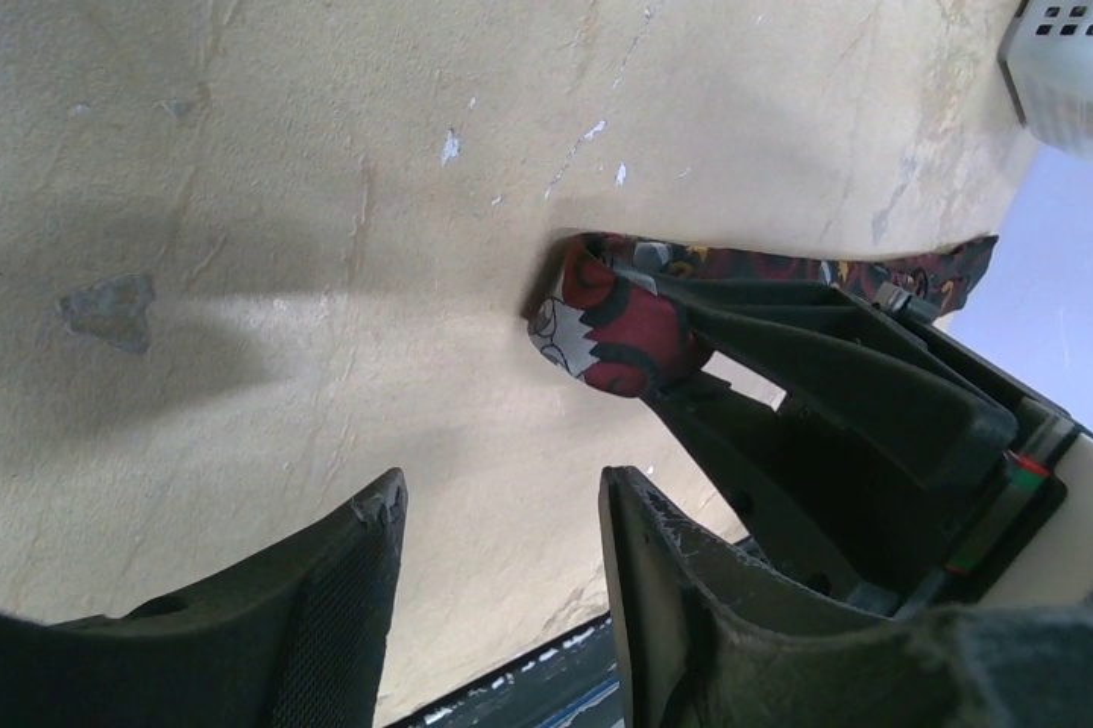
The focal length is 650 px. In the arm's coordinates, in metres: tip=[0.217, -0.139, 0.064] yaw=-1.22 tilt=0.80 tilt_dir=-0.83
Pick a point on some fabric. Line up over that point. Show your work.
Fabric: at (609, 332)
Going straight down, the gripper lands at: (381, 381)
Error right in the picture ≈ 0.052 m
Error up in the picture ≈ 0.012 m
Picture right, in the arm's axes = (cos(yaw), sin(yaw)) = (cos(-1.22), sin(-1.22)) = (0.344, -0.939)
Picture up, in the arm's axes = (-sin(yaw), cos(yaw)) = (0.939, 0.344)
Move = error right × picture right + error up × picture up = 0.052 × (0.344, -0.939) + 0.012 × (0.939, 0.344) = (0.029, -0.045) m
New position = tip + move = (0.217, -0.139) + (0.029, -0.045) = (0.246, -0.184) m
Length of the move = √(0.029² + (-0.045)²) = 0.054 m
Lined up already (within 0.02 m)? 0.054 ≥ 0.02, so no
